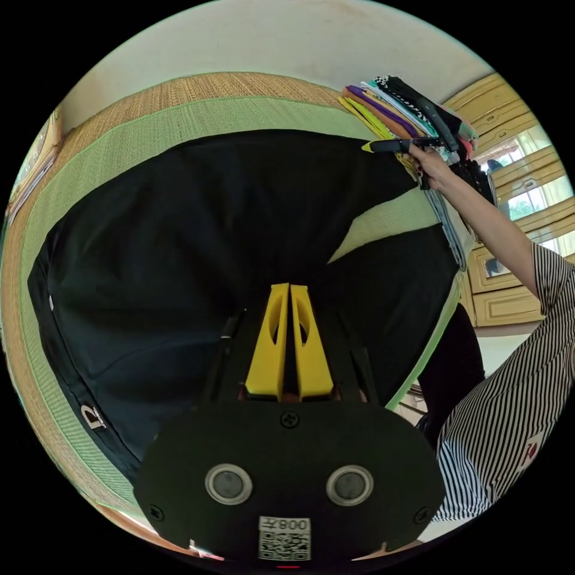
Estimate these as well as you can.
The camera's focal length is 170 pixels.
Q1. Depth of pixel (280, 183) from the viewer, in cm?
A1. 27.3 centimetres

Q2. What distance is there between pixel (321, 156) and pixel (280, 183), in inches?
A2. 6.6 inches

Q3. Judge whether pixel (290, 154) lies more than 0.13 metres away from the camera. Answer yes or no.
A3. yes

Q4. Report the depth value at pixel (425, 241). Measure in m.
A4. 0.426 metres

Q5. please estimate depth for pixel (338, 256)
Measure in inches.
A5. 12.0 inches

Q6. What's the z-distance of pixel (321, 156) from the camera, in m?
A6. 0.325 metres

